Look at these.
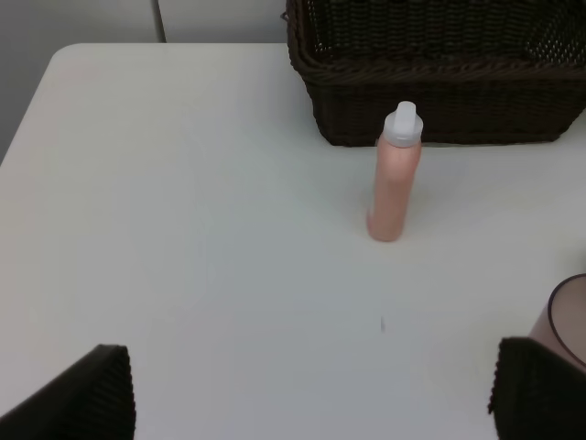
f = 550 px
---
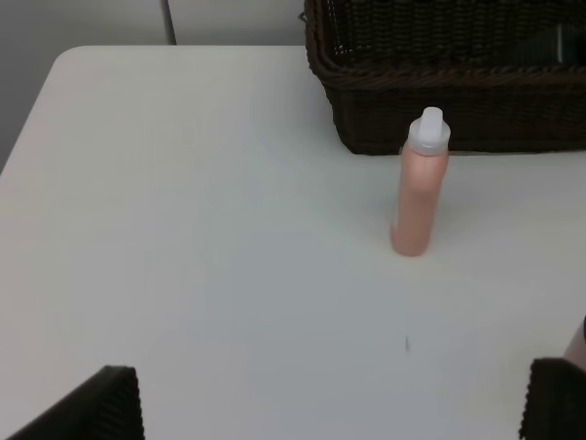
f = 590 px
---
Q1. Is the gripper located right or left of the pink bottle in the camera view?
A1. left

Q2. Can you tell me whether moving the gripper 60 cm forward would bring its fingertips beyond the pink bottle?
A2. yes

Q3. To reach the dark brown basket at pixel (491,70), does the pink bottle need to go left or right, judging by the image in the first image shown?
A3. right

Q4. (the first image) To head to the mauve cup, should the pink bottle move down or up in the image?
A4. down

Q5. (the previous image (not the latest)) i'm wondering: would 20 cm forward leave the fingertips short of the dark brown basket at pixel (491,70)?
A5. yes

